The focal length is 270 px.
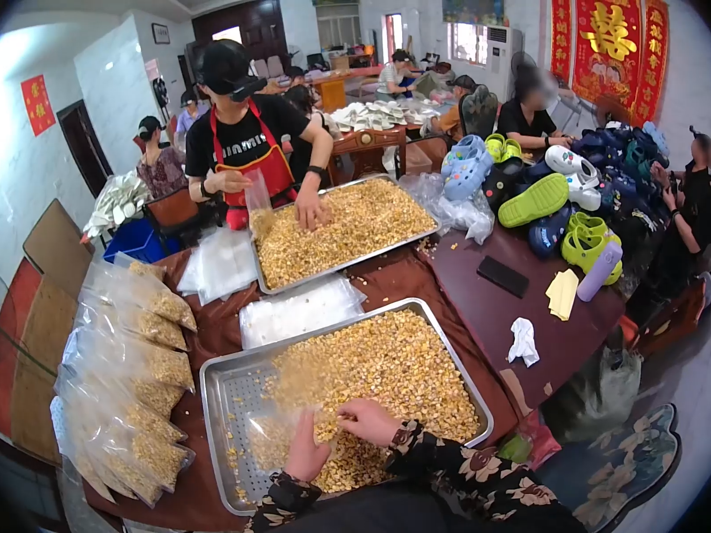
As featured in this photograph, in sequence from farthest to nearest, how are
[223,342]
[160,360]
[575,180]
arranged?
[575,180] > [223,342] > [160,360]

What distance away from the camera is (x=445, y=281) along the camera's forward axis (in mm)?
745

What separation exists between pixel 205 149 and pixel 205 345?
0.619m

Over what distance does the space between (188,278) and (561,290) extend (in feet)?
4.037

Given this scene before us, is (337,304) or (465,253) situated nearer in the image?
(337,304)

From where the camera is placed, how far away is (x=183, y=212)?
1.794m

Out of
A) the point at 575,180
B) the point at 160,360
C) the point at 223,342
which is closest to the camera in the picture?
the point at 160,360

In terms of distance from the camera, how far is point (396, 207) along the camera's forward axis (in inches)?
33.96

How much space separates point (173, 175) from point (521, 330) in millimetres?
2135

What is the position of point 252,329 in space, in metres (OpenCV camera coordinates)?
(-0.270, 0.167, 0.673)

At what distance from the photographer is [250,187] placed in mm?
698

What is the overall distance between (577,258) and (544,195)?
0.249 m

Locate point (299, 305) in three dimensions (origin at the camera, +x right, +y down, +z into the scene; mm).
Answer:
(-151, 106, 731)

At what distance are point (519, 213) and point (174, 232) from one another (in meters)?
2.550

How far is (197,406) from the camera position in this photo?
55.2 centimetres

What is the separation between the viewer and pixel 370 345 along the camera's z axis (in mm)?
600

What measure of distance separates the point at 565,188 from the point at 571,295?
0.356 meters

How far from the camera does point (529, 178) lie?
3.009ft

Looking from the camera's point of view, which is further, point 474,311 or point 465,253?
point 465,253

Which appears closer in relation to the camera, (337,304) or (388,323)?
(388,323)

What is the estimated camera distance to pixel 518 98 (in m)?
1.367

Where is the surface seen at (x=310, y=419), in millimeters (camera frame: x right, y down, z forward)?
(-81, 277, 437)

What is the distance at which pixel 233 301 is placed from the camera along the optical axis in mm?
758
